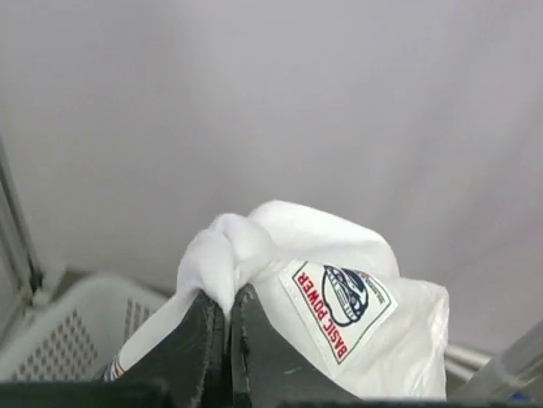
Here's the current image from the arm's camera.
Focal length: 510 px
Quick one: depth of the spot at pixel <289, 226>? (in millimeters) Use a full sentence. The z-distance from the camera to the spot at pixel <289, 226> is 178 mm.
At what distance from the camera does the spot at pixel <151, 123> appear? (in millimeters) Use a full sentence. The range from the camera to the spot at pixel <151, 123> is 472 mm.
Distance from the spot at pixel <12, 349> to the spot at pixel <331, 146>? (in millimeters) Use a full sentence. From the spot at pixel <331, 146> to the spot at pixel <12, 349> it is 346 mm.
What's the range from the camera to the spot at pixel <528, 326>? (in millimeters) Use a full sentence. The range from the camera to the spot at pixel <528, 326> is 599 mm.
